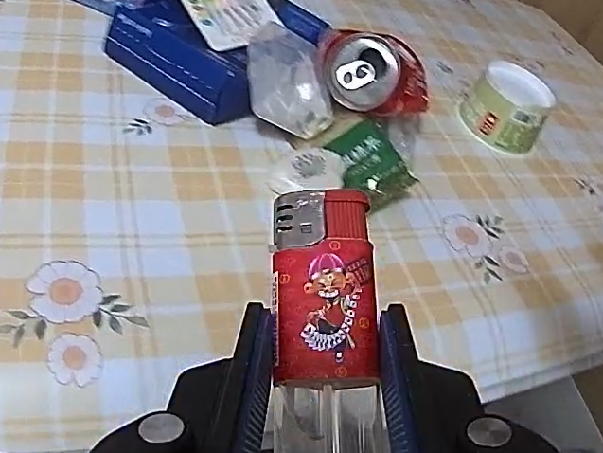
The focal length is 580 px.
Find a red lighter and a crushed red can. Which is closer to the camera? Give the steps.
Red lighter: pixel (328, 431), depth ≈ 11.3 cm
Crushed red can: pixel (375, 76), depth ≈ 40.5 cm
Compare the depths: 11.3 < 40.5
Closer to the camera: red lighter
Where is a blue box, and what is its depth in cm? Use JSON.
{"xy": [154, 37], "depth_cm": 39.6}
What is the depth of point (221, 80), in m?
0.381
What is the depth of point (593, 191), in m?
0.513
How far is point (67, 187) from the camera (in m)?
0.317
